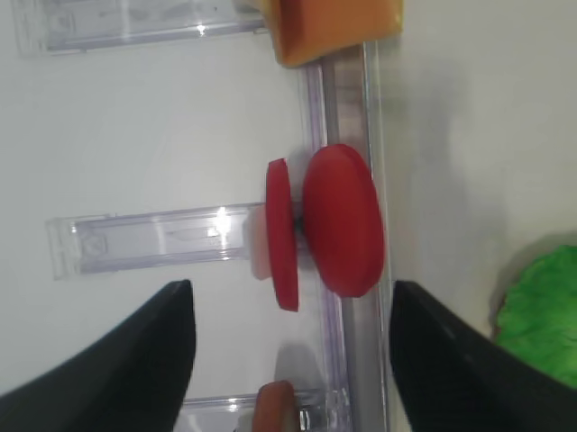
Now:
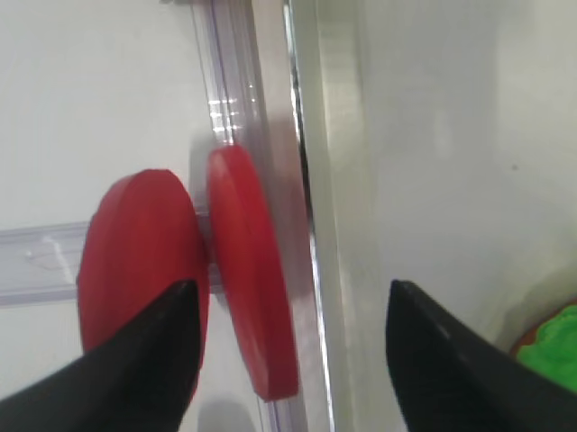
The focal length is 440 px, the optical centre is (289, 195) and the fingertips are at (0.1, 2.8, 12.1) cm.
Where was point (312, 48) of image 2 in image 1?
[375, 106]
